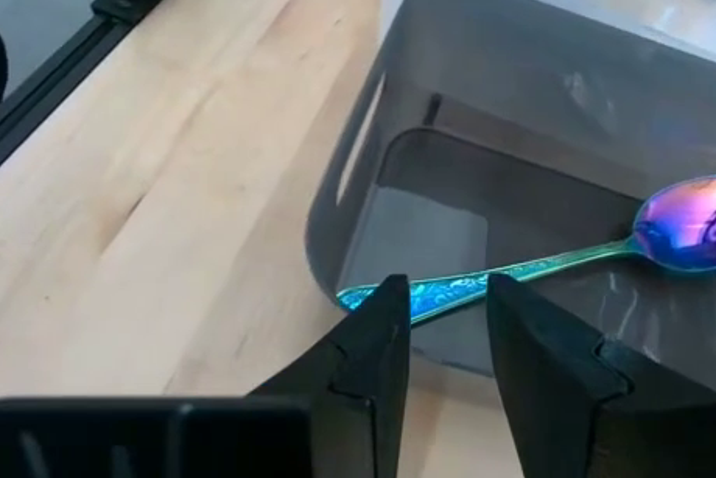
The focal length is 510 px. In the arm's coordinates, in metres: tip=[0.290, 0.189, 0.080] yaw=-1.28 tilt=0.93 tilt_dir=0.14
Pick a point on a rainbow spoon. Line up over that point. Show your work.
Rainbow spoon: pixel (712, 218)
Spot straight below the gripper: (384, 388)
Offset right in the picture: about 0.133 m
Offset up in the picture: about 0.068 m
Picture right, in the arm's axes = (cos(yaw), sin(yaw)) = (cos(-1.28), sin(-1.28)) = (0.287, -0.958)
Picture up, in the arm's axes = (-sin(yaw), cos(yaw)) = (0.958, 0.287)
Move = offset right * picture right + offset up * picture up = 0.133 * (0.287, -0.958) + 0.068 * (0.958, 0.287) = (0.103, -0.108) m
Goal = tip + move = (0.290, 0.189) + (0.103, -0.108) = (0.393, 0.081) m
Distance to move = sqrt(0.103^2 + (-0.108)^2) = 0.149 m
Lined up to begin with (within 0.02 m)? 0.149 >= 0.02, so no
